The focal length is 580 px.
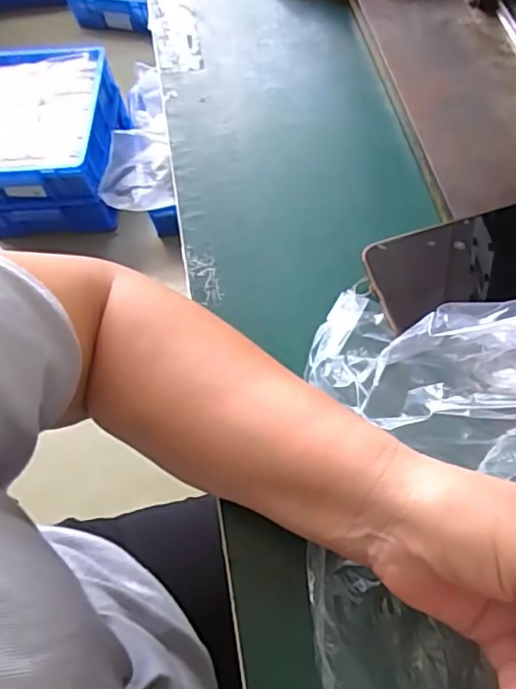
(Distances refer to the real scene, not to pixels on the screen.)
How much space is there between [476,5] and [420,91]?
0.427 feet

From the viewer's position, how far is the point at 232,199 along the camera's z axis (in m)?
0.452

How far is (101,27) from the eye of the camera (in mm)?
1993

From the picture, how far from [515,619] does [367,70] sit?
1.514 ft

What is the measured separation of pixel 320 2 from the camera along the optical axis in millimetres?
581

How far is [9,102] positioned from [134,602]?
4.534ft

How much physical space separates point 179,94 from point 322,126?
0.451ft

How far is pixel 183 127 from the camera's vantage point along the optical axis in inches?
19.75

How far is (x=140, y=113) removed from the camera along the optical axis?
1514 millimetres

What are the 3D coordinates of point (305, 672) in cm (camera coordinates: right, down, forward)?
(2.7, 16.3, 28.5)

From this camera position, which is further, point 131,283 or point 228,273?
point 228,273

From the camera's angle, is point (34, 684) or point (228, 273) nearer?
point (34, 684)

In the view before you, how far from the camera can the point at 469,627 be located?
256 mm

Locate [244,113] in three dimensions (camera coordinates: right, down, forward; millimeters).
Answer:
(-5, -197, 501)

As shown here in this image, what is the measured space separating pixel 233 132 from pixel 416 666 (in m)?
0.411

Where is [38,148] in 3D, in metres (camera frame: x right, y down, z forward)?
(-0.490, -0.462, 1.467)

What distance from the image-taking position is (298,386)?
29.2cm

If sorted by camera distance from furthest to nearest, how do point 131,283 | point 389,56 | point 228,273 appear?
point 389,56 > point 228,273 > point 131,283

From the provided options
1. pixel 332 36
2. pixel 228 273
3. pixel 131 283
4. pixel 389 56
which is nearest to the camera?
pixel 131 283

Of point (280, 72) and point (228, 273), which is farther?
point (280, 72)

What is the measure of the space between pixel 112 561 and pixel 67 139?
120.9 cm

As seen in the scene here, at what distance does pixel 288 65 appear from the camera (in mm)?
531

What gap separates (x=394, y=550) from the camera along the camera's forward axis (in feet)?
0.797
